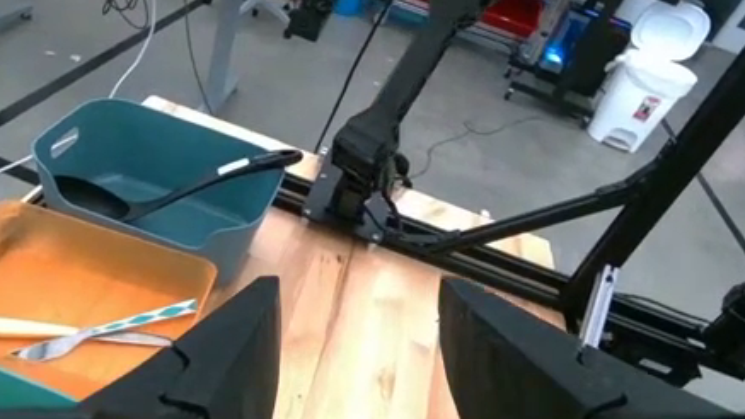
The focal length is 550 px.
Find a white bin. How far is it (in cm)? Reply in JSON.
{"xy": [650, 82], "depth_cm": 346.1}
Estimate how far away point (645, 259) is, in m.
2.772
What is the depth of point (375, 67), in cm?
377.2
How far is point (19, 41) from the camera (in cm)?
279.4
